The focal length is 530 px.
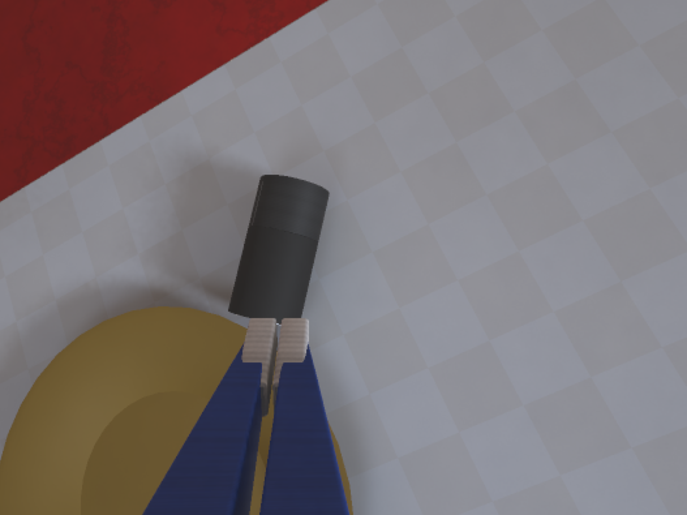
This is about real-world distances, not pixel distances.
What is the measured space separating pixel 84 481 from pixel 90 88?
3.545 ft

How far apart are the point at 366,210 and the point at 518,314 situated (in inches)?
2.52

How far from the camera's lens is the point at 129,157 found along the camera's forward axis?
0.23 m

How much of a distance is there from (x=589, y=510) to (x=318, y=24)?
0.650 feet

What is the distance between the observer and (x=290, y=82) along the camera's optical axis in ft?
0.70

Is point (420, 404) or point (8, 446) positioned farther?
point (8, 446)

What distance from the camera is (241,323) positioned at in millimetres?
203

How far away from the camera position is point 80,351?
0.20 metres

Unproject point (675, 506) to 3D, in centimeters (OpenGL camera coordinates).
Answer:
(9.7, -7.2, -16.1)

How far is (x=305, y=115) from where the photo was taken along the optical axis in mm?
209

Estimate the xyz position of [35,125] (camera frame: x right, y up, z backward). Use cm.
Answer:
(-67.3, 28.8, -110.7)

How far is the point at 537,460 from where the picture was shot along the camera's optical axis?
17.1 cm

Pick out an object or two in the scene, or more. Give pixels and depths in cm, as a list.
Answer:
- battery (279, 249): 17.6 cm
- plate (115, 429): 20.5 cm

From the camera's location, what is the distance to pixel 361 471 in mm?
184

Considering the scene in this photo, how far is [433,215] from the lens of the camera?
0.19 meters

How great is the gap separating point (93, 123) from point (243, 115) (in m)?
1.00
